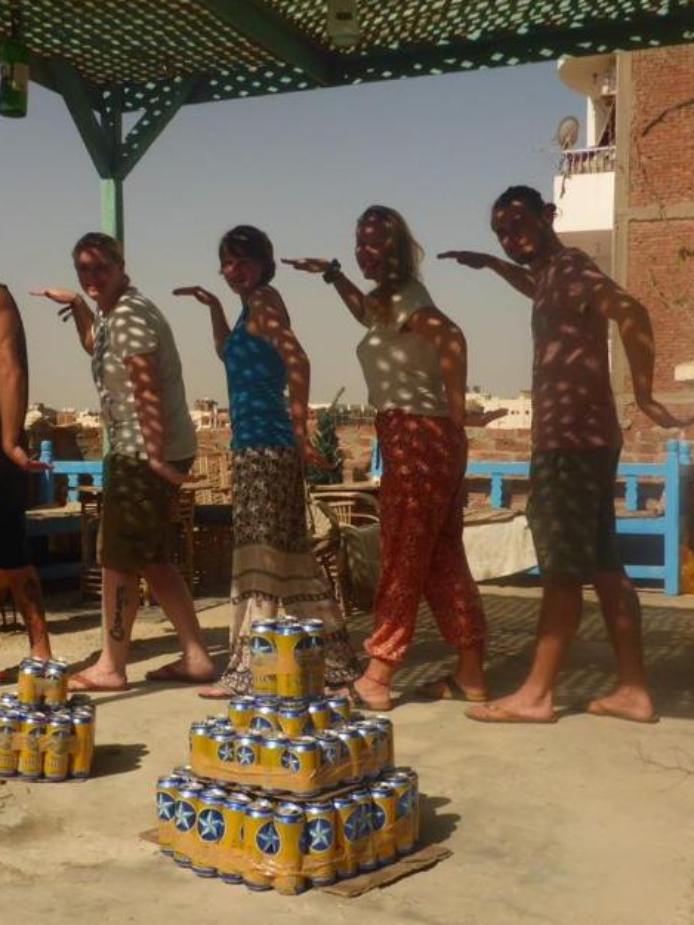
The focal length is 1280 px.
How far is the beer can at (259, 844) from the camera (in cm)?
328.3
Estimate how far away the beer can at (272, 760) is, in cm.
337.3
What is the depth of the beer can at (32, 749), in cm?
425.4
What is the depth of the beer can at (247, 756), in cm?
343.0
